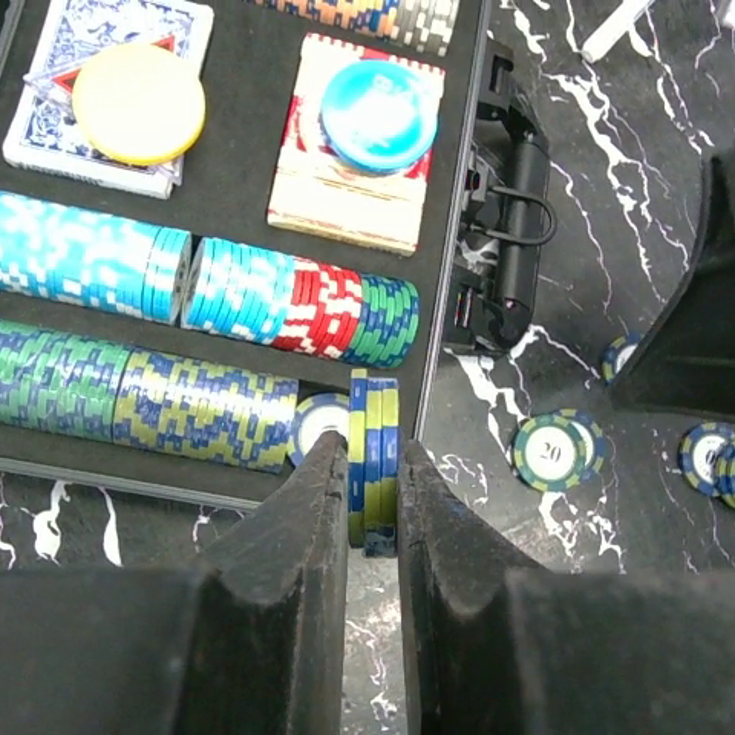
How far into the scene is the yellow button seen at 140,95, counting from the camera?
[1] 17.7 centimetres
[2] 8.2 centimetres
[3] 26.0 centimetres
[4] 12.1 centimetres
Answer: 3
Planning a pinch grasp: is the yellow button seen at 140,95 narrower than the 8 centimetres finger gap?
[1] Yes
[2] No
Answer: 1
